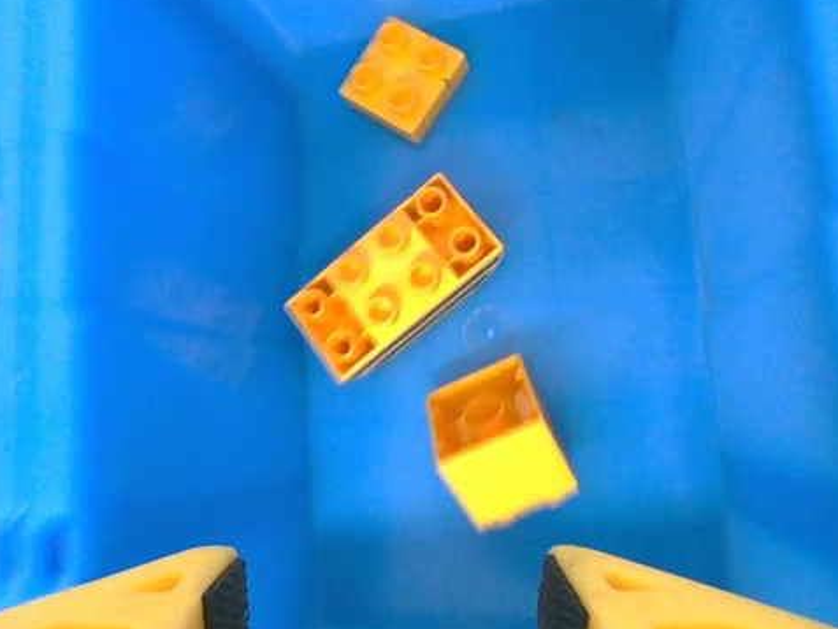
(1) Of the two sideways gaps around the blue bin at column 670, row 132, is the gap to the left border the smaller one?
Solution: no
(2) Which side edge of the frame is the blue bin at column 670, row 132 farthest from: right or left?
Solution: left
